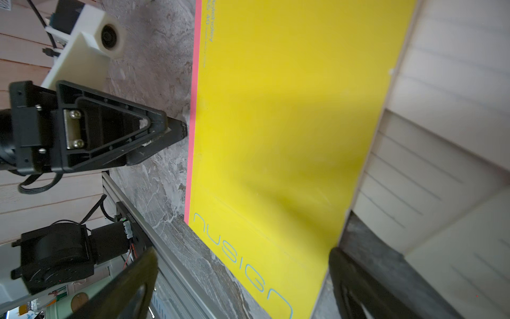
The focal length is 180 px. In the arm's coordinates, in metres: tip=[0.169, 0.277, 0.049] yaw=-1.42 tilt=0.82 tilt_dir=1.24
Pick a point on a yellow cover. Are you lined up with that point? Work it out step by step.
Yellow cover: at (275, 138)
Going straight down, the gripper lands at: (285, 231)
Error right in the picture ~ -0.008 m
Error up in the picture ~ 0.059 m
Picture right, in the arm's axes = (cos(yaw), sin(yaw)) = (cos(-1.42), sin(-1.42)) = (0.150, -0.989)
Picture up, in the arm's axes = (-sin(yaw), cos(yaw)) = (0.989, 0.150)
Move = error right * picture right + error up * picture up = -0.008 * (0.150, -0.989) + 0.059 * (0.989, 0.150) = (0.057, 0.017) m
New position = tip + move = (0.169, 0.277) + (0.057, 0.017) = (0.226, 0.294) m
Length of the move = sqrt(0.057**2 + 0.017**2) = 0.059 m
Lined up (within 0.02 m)? 0.059 >= 0.02, so no
